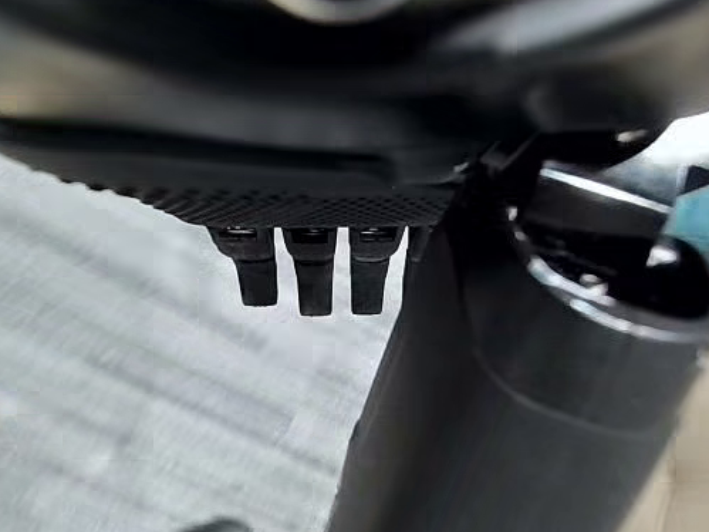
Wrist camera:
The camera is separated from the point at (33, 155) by 6.4 cm.
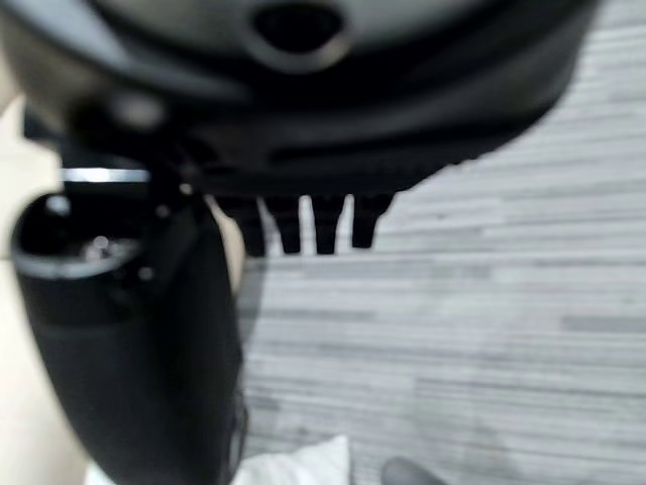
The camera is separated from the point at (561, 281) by 55.4 cm.
